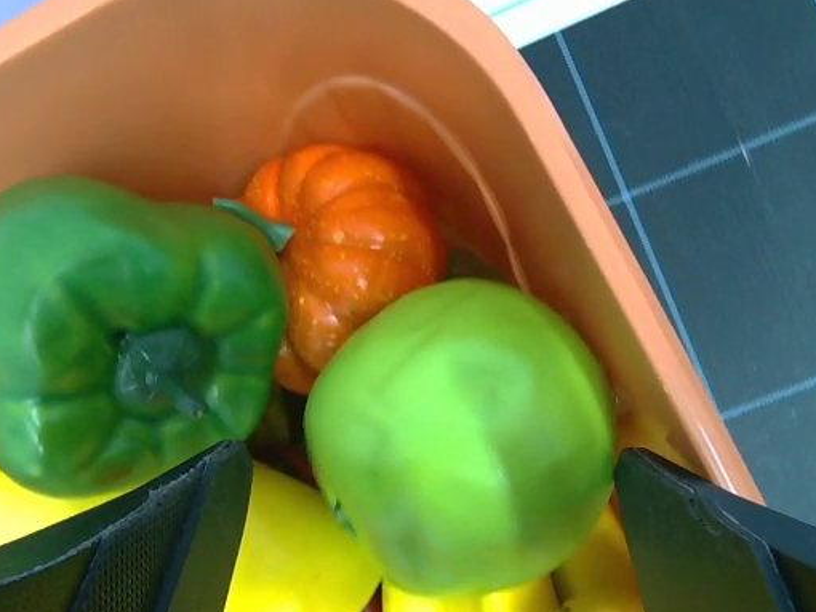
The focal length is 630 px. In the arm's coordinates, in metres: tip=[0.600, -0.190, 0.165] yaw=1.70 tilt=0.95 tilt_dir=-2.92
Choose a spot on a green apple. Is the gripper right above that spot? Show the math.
Green apple: pixel (458, 417)
Going straight down, the gripper lands at: (433, 457)
Gap right in the picture ≈ 0.007 m
Gap up in the picture ≈ 0.009 m
Picture right, in the arm's axes = (cos(yaw), sin(yaw)) = (cos(1.70), sin(1.70)) = (-0.129, 0.992)
Picture up, in the arm's axes = (-sin(yaw), cos(yaw)) = (-0.992, -0.129)
Move = gap right × picture right + gap up × picture up = 0.007 × (-0.129, 0.992) + 0.009 × (-0.992, -0.129) = (-0.010, 0.006) m
Goal = tip + move = (0.600, -0.190) + (-0.010, 0.006) = (0.590, -0.184) m
Distance to move = √((-0.010)² + 0.006²) = 0.012 m
Lined up (within 0.02 m)? 0.012 < 0.02, so yes
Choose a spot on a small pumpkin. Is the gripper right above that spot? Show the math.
Small pumpkin: pixel (367, 245)
Going straight down, the gripper lands at: (433, 457)
Gap right in the picture ≈ -0.023 m
Gap up in the picture ≈ 0.058 m
Picture right, in the arm's axes = (cos(yaw), sin(yaw)) = (cos(1.70), sin(1.70)) = (-0.129, 0.992)
Picture up, in the arm's axes = (-sin(yaw), cos(yaw)) = (-0.992, -0.129)
Move = gap right × picture right + gap up × picture up = -0.023 × (-0.129, 0.992) + 0.058 × (-0.992, -0.129) = (-0.055, -0.030) m
Goal = tip + move = (0.600, -0.190) + (-0.055, -0.030) = (0.545, -0.220) m
Distance to move = √((-0.055)² + (-0.030)²) = 0.063 m
Lined up (within 0.02 m)? 0.063 ≥ 0.02, so no
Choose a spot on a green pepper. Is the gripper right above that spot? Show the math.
Green pepper: pixel (120, 317)
Going straight down, the gripper lands at: (433, 457)
Gap right in the picture ≈ -0.067 m
Gap up in the picture ≈ 0.032 m
Picture right, in the arm's axes = (cos(yaw), sin(yaw)) = (cos(1.70), sin(1.70)) = (-0.129, 0.992)
Picture up, in the arm's axes = (-sin(yaw), cos(yaw)) = (-0.992, -0.129)
Move = gap right × picture right + gap up × picture up = -0.067 × (-0.129, 0.992) + 0.032 × (-0.992, -0.129) = (-0.023, -0.071) m
Goal = tip + move = (0.600, -0.190) + (-0.023, -0.071) = (0.577, -0.261) m
Distance to move = √((-0.023)² + (-0.071)²) = 0.075 m
Lined up (within 0.02 m)? 0.075 ≥ 0.02, so no
